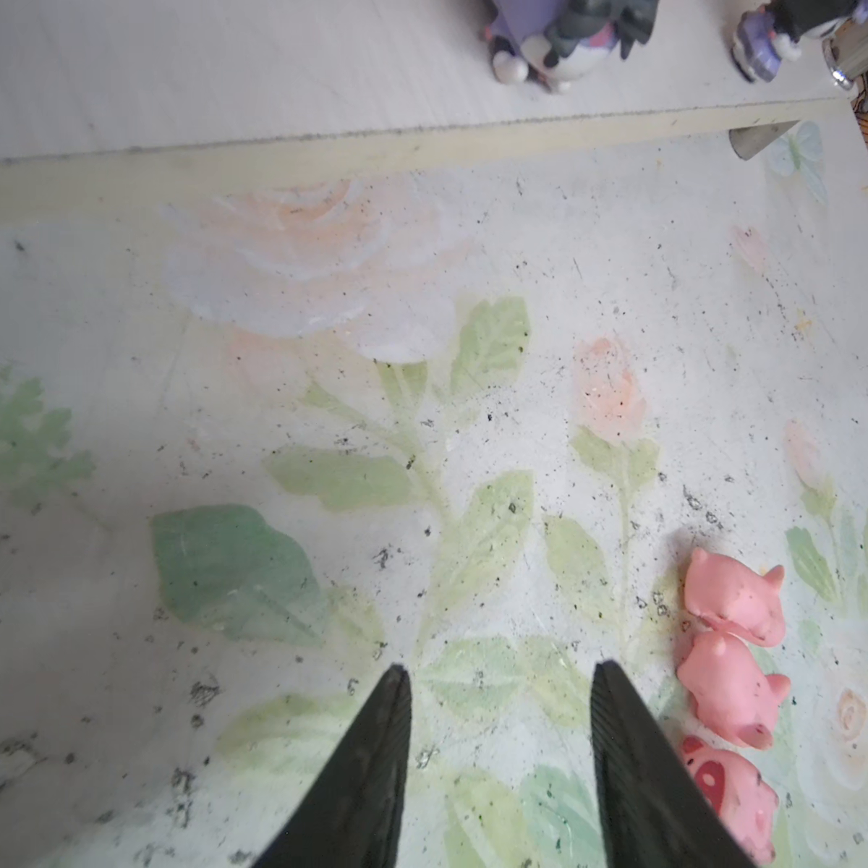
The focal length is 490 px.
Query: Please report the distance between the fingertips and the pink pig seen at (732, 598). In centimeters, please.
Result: 14
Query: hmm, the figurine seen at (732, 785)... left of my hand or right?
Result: right
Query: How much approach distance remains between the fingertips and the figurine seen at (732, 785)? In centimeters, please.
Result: 4
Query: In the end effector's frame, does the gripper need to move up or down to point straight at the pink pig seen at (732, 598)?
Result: down
